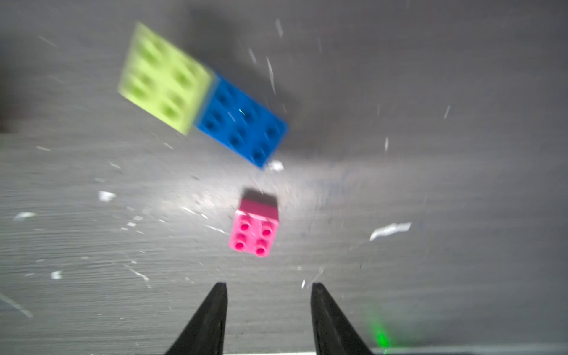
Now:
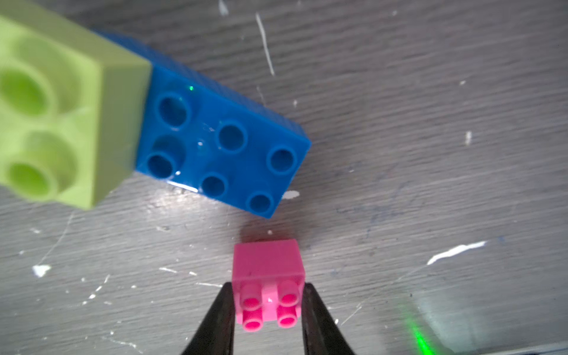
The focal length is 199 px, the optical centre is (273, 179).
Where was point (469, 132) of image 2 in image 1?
[386, 142]
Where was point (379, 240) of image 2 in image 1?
[335, 212]
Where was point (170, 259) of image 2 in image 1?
[192, 201]
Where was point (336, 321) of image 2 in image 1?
[303, 282]
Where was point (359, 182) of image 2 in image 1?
[321, 165]
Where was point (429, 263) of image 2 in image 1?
[371, 238]
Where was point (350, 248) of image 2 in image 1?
[315, 214]
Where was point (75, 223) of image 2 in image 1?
[140, 163]
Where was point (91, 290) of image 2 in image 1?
[130, 219]
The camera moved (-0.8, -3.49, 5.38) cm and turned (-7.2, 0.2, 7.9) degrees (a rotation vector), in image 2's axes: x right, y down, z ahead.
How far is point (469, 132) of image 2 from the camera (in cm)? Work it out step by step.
Same point in image 1: (386, 142)
Lens distortion: small
Without the rotation = (386, 142) rotated by (7.2, -0.2, -7.9) degrees = (381, 100)
Disparity in x = 381 − 469 = -88 px
Pixels from centre = 381 − 273 = 108 px
Depth = (focal length × move right − pixels from centre × move ahead) / disparity = (199 × (-0.8) − 108 × 5.38) / (-88) = (-159.2 − 581.04) / (-88) = -740.24 / (-88) = 8.4 cm
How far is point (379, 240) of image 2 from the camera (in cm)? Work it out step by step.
Same point in image 1: (335, 212)
Lens distortion: small
Without the rotation = (335, 212) rotated by (7.2, -0.2, -7.9) degrees = (336, 178)
Disparity in y = 178 − 240 = -62 px
Pixels from centre = 178 − 179 = -1 px
Depth = (focal length × move down − pixels from centre × move ahead) / disparity = (199 × (-3.49) − (-1) × 5.38) / (-62) = (-694.51 − (-5.38)) / (-62) = -689.13 / (-62) = 11.1 cm
